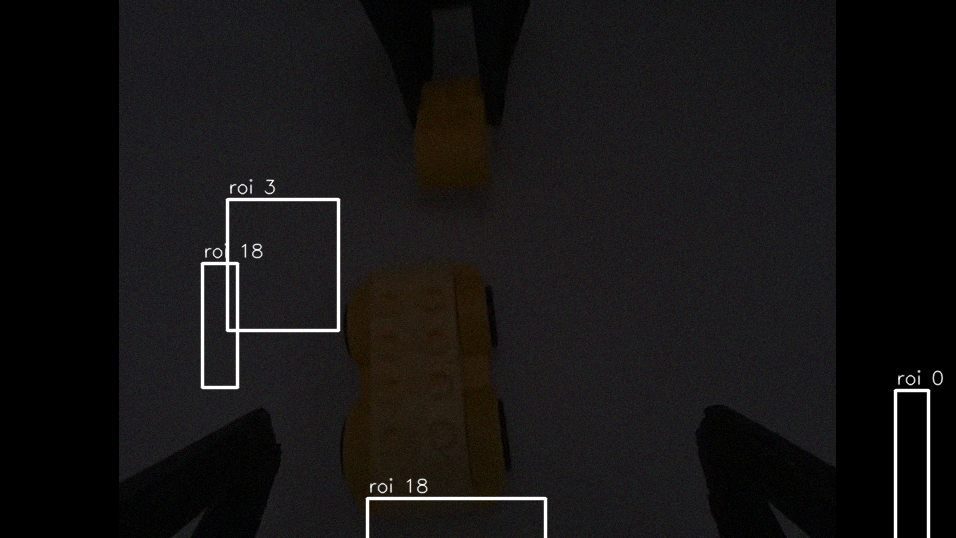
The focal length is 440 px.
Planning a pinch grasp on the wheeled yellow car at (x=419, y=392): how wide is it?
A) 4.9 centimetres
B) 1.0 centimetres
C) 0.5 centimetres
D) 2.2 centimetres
A) 4.9 centimetres
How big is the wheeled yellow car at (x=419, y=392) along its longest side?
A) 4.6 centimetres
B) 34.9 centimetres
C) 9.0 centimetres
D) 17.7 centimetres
C) 9.0 centimetres
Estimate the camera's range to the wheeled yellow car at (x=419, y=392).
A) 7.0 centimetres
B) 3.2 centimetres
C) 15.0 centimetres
C) 15.0 centimetres
